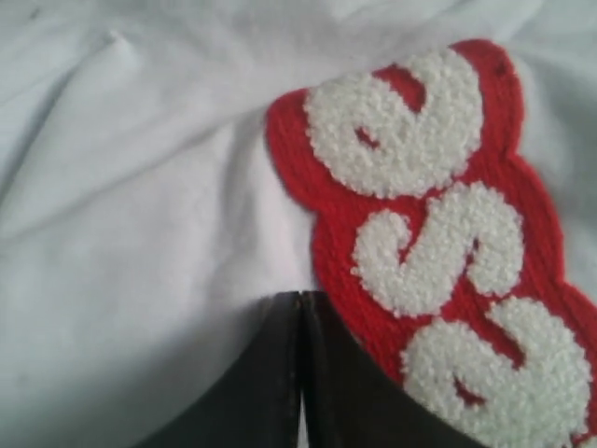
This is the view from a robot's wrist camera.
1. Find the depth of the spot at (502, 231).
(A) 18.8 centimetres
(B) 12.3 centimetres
(B) 12.3 centimetres
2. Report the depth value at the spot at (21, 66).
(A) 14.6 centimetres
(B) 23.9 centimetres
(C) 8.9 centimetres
(A) 14.6 centimetres
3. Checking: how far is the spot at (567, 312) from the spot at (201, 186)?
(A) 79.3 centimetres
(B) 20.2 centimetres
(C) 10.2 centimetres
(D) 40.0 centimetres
(C) 10.2 centimetres
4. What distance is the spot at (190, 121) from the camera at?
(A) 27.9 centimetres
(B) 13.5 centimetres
(B) 13.5 centimetres
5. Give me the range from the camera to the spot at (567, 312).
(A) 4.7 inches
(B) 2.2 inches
(A) 4.7 inches
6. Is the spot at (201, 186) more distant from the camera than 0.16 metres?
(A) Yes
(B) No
(B) No
